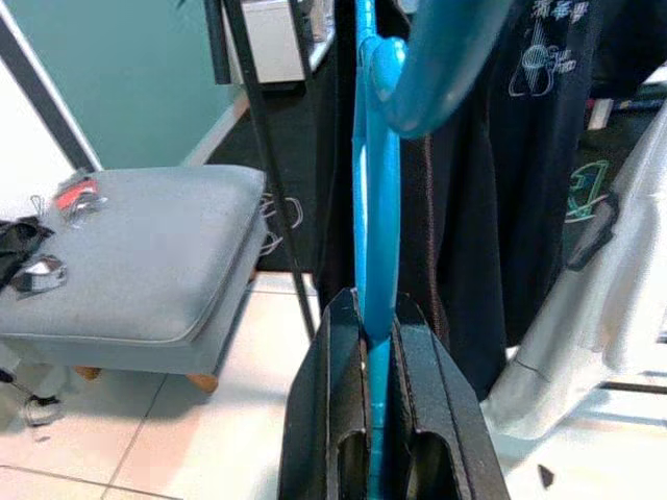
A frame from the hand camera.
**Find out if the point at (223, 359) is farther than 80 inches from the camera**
nope

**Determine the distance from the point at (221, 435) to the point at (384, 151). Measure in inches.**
38.8 inches

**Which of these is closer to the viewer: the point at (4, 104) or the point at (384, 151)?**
the point at (384, 151)

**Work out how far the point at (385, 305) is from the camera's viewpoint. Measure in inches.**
3.0 inches

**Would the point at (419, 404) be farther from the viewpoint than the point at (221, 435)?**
nope

